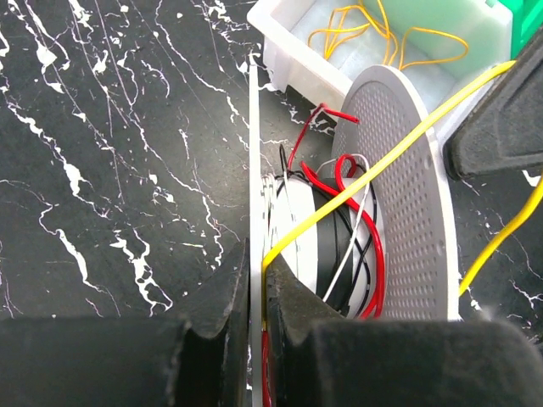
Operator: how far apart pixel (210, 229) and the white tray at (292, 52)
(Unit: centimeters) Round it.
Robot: 15 centimetres.
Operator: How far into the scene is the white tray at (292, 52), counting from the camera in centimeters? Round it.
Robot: 25 centimetres.
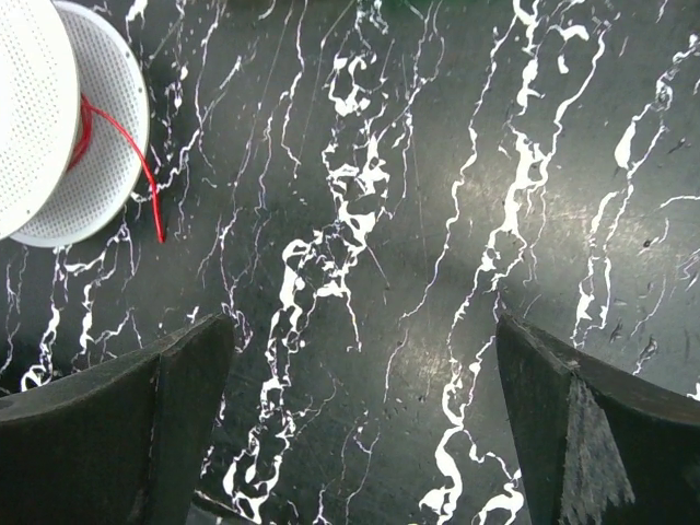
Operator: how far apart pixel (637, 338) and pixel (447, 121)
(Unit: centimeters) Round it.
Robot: 18 centimetres.
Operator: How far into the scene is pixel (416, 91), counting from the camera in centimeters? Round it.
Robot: 32 centimetres.
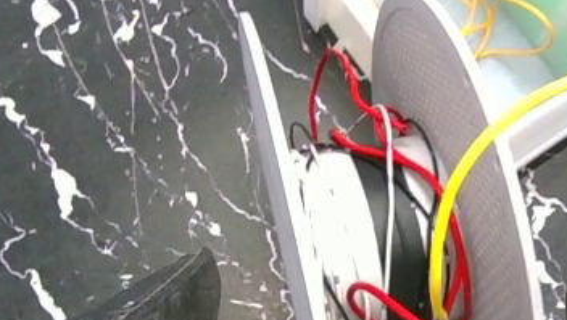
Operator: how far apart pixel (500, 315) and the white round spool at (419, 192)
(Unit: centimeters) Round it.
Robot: 6 centimetres.
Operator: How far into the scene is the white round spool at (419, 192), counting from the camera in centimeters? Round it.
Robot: 25 centimetres.
